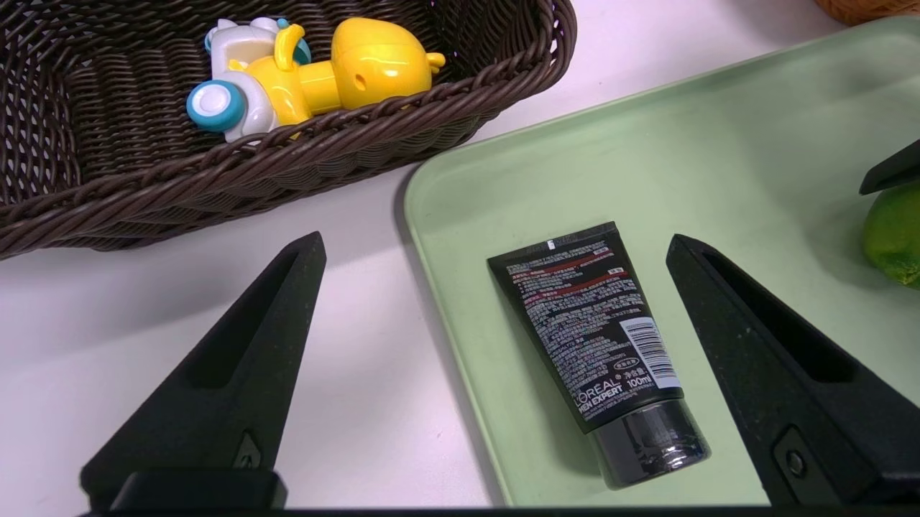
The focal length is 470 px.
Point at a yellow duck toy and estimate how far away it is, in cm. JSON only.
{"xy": [382, 67], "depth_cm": 23.0}
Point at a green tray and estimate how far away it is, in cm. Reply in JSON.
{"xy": [727, 159], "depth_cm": 28.7}
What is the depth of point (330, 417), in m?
0.240
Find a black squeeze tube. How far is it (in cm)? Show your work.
Pixel: (566, 277)
Edge pixels: (550, 239), (649, 478)
Span in the image = √((649 − 550)² + (478 − 239)²) = 259 px
Physical span ≈ 13.0 cm
Depth = focal length × physical span / span in the image = 470 × 13.0 / 259 = 23.6 cm
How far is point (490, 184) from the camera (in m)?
0.280
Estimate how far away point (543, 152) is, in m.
0.287
